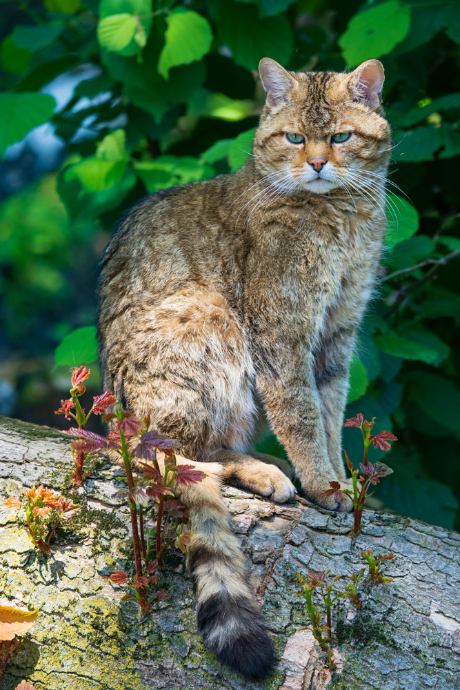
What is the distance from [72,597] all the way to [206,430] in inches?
37.1

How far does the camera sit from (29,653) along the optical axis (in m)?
1.85

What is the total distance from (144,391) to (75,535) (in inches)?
27.3

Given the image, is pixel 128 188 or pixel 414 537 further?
pixel 128 188

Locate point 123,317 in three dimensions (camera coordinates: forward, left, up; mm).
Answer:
(2742, 513, 135)

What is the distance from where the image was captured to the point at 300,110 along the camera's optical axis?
9.52ft

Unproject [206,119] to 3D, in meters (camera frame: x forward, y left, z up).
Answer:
(4.29, 0.18, 1.70)

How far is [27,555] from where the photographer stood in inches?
80.3

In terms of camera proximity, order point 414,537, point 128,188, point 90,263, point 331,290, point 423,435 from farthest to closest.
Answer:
point 90,263, point 423,435, point 128,188, point 331,290, point 414,537

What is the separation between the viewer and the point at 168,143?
4512mm

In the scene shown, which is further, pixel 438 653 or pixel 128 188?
pixel 128 188

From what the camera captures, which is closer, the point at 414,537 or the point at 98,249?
the point at 414,537

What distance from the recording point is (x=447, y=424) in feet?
11.4

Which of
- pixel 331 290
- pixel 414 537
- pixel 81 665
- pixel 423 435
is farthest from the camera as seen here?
pixel 423 435

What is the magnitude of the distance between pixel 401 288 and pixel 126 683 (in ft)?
9.79

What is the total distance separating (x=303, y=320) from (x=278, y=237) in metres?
0.43

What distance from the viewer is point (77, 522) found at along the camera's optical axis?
2.16m

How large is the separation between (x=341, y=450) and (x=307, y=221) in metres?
1.19

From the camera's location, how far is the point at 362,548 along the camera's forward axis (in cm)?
218

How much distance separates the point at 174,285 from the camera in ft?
9.04

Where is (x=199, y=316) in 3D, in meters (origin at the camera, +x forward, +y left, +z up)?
(2.66, 0.14, 0.13)

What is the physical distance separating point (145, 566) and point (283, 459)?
1244 mm

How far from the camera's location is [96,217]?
3795 millimetres
